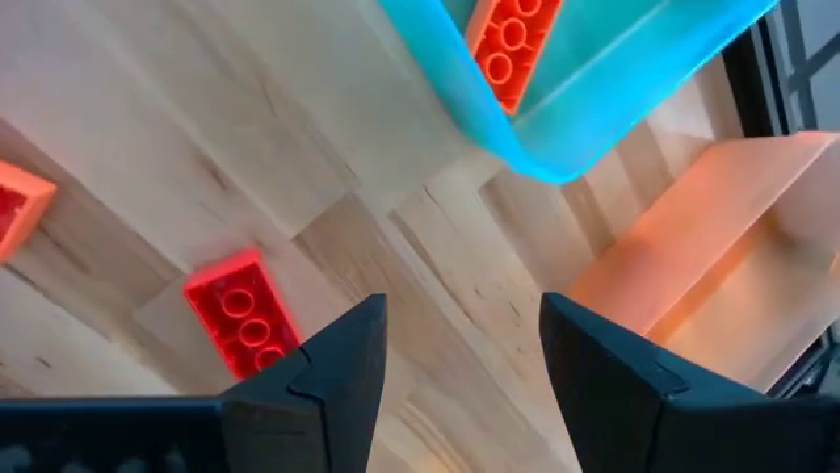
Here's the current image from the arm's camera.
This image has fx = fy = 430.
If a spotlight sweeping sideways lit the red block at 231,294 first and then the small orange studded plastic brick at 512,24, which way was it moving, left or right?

right

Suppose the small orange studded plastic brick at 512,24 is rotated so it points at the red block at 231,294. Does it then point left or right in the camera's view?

left

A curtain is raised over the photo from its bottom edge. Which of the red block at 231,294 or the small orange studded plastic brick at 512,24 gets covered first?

the red block

